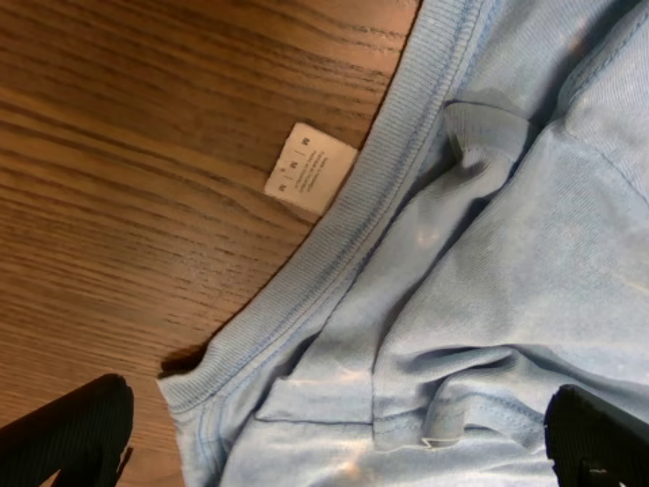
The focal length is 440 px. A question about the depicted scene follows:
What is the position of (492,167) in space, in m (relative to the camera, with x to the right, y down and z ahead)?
(0.050, -0.023, 0.128)

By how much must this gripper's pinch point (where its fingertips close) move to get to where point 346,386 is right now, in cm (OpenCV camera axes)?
(0.7, 2.6, 8.8)

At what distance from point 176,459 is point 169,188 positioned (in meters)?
0.145

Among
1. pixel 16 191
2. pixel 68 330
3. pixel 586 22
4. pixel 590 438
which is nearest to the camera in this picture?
pixel 590 438

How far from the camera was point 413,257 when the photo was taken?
157mm

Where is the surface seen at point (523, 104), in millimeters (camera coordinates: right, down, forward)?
(63, -43, 135)

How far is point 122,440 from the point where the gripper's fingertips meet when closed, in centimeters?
4.7

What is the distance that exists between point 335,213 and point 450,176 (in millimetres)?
41

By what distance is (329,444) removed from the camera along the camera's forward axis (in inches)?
7.91

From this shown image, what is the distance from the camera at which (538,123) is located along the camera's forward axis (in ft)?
0.447

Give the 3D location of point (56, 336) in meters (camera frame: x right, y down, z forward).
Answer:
(-0.109, 0.038, 0.181)

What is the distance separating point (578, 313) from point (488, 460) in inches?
3.85

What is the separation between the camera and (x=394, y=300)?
0.547 feet

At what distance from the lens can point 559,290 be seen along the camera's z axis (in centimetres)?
14.8

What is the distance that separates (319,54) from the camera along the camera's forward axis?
130mm

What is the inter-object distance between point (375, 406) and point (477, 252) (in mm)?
87

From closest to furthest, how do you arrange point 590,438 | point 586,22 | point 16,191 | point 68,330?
point 590,438
point 586,22
point 16,191
point 68,330

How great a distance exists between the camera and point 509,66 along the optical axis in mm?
128

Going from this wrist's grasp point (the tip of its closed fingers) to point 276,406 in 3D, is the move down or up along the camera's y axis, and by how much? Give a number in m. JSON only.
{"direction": "down", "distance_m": 0.035}

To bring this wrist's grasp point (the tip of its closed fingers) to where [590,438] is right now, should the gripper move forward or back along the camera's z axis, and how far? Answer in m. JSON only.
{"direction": "back", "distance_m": 0.017}

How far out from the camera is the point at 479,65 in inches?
5.05

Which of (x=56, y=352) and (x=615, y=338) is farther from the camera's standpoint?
(x=56, y=352)

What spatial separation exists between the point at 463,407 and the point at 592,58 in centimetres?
13.5

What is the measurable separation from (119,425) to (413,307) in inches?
4.05

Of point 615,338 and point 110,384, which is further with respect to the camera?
point 615,338

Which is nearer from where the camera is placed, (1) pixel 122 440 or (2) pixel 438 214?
(1) pixel 122 440

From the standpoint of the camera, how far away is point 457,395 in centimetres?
17.7
